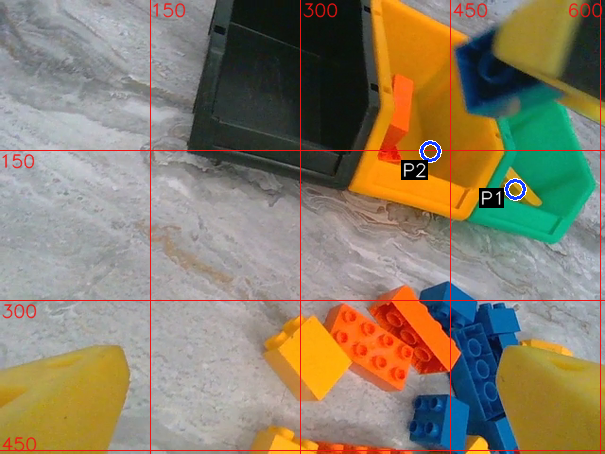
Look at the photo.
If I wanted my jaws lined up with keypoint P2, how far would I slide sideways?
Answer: right by 12.1 cm
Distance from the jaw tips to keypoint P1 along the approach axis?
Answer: around 28.5 cm
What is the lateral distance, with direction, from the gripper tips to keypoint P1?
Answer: right by 20.5 cm
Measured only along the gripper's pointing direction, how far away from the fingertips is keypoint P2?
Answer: around 30.6 cm
